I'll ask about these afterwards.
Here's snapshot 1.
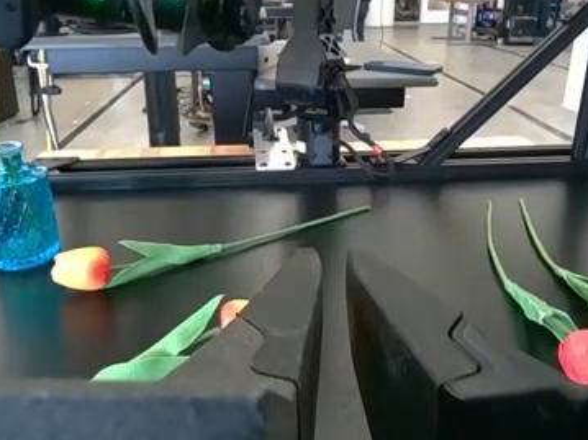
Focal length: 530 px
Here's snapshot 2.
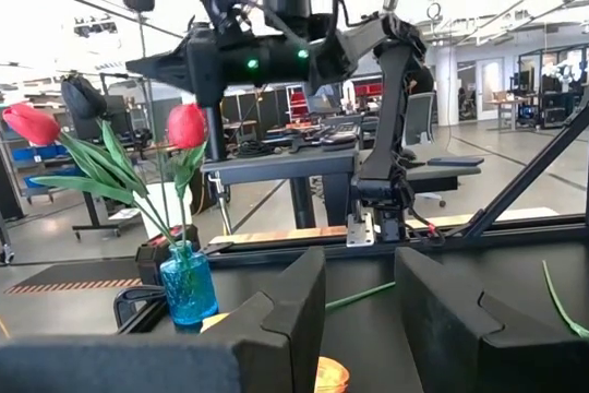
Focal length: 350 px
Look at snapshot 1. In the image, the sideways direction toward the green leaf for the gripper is right.
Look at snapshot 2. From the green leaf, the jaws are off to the right as seen in the photo.
